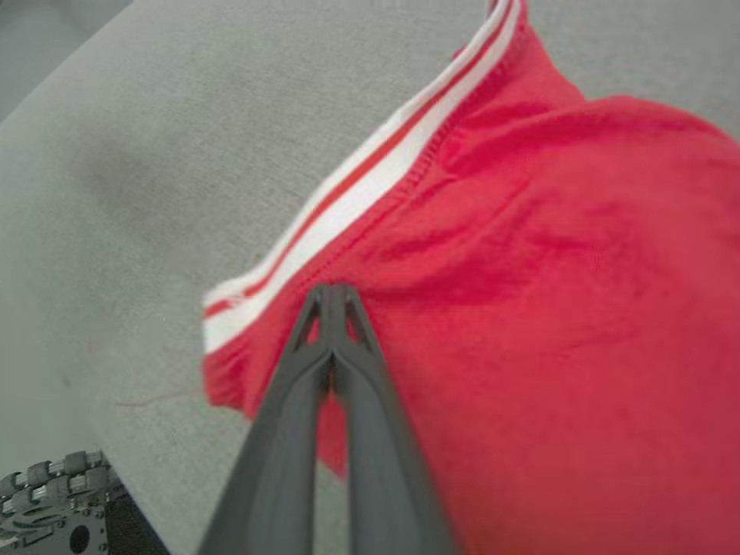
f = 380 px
Prompt: i need the depth for the point at (653, 97)
(A) 0.173 m
(B) 0.080 m
(C) 0.118 m
(D) 0.254 m
Response: A

Prompt: What's the distance between the point at (653, 97) and the point at (415, 247)?
(A) 0.134 m
(B) 0.063 m
Response: A

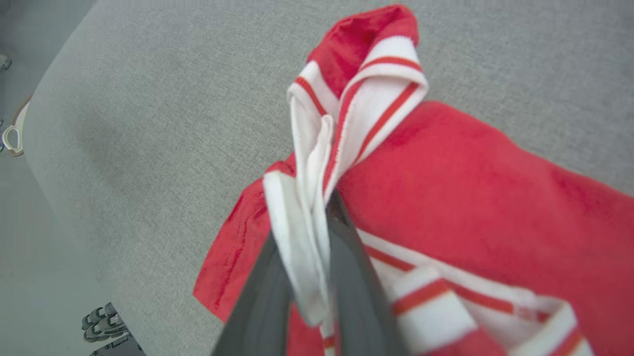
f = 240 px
Prompt: i need the depth for the point at (370, 24)
(A) 0.049 m
(B) 0.092 m
Response: B

Prompt: What's the distance between the point at (299, 53) and the point at (173, 224)?
(A) 0.105 m
(B) 0.151 m
Response: B

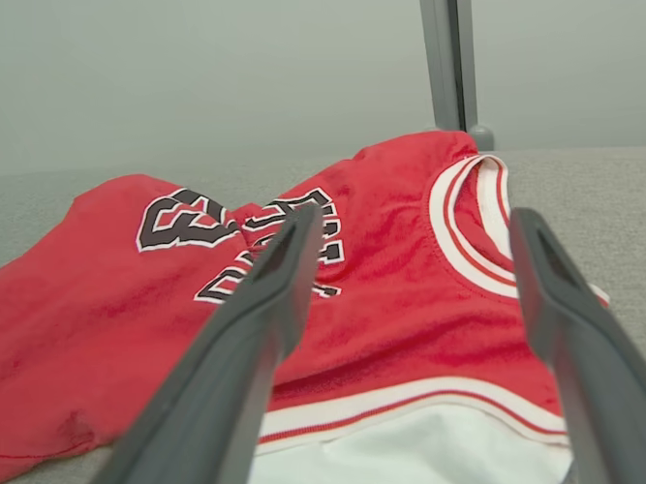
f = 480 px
Prompt: i need the depth for the point at (338, 290)
(A) 0.128 m
(B) 0.276 m
Response: B

Prompt: What's the distance between the point at (521, 166) and the point at (319, 93)?
(A) 0.708 m
(B) 0.437 m
Response: B

